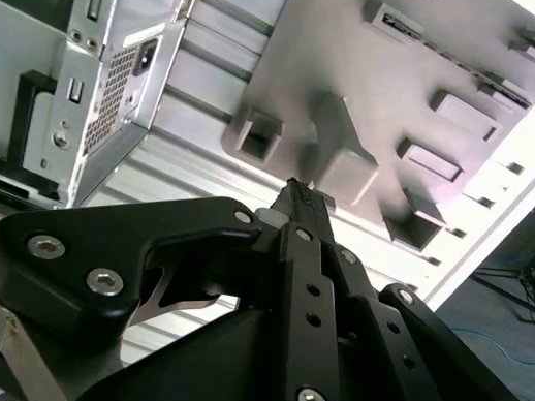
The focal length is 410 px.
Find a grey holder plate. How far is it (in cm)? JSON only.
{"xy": [371, 113], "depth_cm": 34.4}
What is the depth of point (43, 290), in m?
0.070
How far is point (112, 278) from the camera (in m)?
0.077
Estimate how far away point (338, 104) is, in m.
0.312
